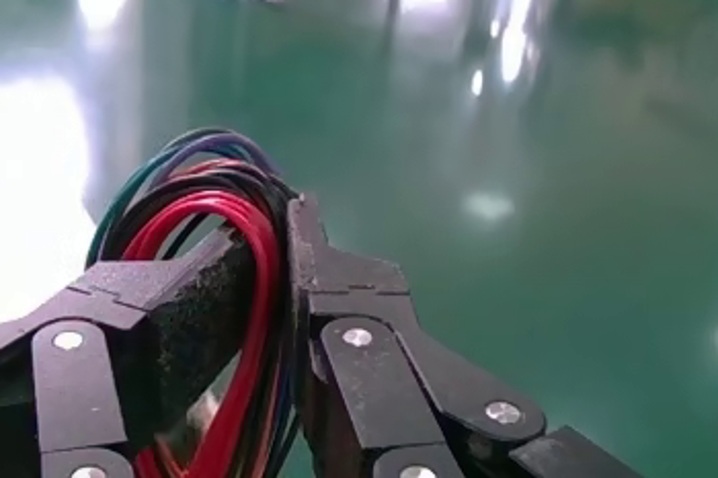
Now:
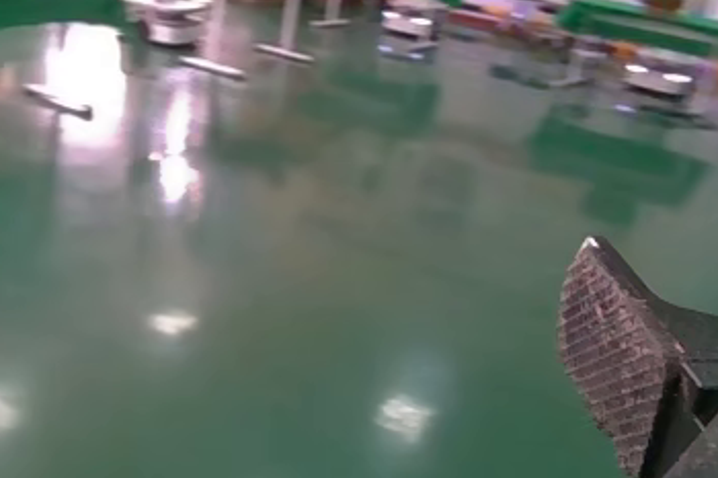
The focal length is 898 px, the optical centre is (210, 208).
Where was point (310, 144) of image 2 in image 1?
[683, 23]
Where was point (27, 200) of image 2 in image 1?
[361, 68]
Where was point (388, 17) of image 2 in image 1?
out of view
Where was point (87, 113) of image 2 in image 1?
out of view
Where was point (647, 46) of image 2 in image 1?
out of view
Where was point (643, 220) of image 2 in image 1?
out of view
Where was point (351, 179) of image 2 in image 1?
out of view
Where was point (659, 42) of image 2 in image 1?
out of view
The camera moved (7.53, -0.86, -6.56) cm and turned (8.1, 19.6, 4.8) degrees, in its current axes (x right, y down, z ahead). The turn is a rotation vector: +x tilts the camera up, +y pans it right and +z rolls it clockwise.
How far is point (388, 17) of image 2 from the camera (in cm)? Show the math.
Match in image 1: out of view, so can't triangulate
Depth by eye ≈ 773.6 cm
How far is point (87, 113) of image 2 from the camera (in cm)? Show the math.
Match in image 1: out of view, so can't triangulate
Depth by eye ≈ 450.7 cm
